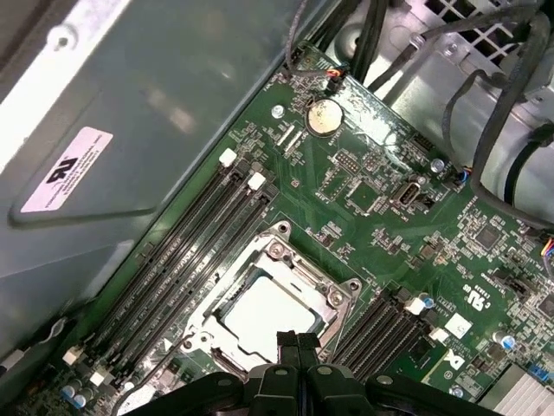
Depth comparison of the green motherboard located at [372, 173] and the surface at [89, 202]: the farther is the green motherboard located at [372, 173].
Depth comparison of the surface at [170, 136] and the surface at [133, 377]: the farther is the surface at [133, 377].
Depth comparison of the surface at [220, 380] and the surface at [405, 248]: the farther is the surface at [405, 248].
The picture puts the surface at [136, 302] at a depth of 0.210 meters.
